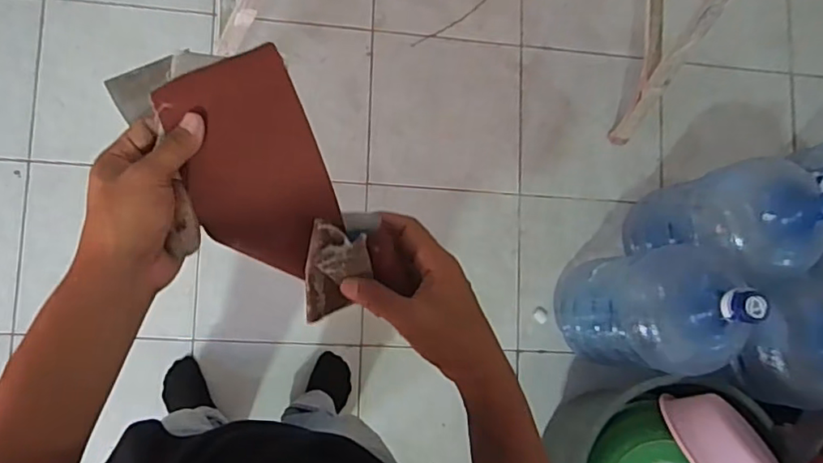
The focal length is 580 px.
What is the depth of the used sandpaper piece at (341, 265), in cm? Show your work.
Opposite edges: (320, 220), (320, 320)
True size ≈ 7.9 cm
Size in the image = 320 - 220 = 100 px
Distance from the camera = focal length * true size / size in the image = 580 * 7.9 / 100 = 45.8 cm
